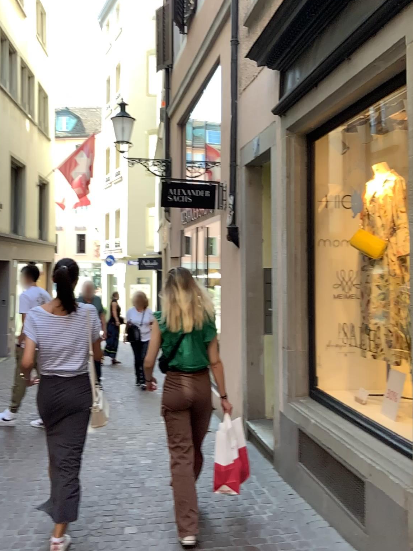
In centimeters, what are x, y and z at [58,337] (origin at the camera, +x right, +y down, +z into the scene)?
(-86, 36, 334)

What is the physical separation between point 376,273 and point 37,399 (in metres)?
2.33

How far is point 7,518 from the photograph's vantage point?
3.79 m

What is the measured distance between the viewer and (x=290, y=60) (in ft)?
13.2

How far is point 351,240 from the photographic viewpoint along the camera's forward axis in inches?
164

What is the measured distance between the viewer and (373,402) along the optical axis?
407 cm

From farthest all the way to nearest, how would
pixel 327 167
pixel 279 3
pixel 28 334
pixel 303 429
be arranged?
pixel 327 167 → pixel 303 429 → pixel 279 3 → pixel 28 334

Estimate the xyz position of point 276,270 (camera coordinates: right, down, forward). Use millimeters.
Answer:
(551, -41, 4514)

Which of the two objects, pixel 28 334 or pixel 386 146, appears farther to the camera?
pixel 386 146

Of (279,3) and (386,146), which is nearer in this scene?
(279,3)

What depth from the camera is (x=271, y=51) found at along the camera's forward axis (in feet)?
13.4

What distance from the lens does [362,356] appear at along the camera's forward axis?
13.7 feet

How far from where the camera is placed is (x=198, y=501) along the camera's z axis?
4.06 meters

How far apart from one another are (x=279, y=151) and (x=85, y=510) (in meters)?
2.91

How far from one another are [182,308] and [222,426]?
875mm

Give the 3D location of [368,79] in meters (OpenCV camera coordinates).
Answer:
(0.88, -1.06, 3.08)

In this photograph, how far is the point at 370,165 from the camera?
413cm

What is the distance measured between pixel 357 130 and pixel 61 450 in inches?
118

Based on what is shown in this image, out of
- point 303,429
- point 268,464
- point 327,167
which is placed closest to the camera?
point 303,429

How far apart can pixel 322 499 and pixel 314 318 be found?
142 cm

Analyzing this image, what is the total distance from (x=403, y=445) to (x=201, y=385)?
123 centimetres

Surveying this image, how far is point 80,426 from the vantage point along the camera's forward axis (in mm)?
3377

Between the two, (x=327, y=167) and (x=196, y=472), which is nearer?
(x=196, y=472)
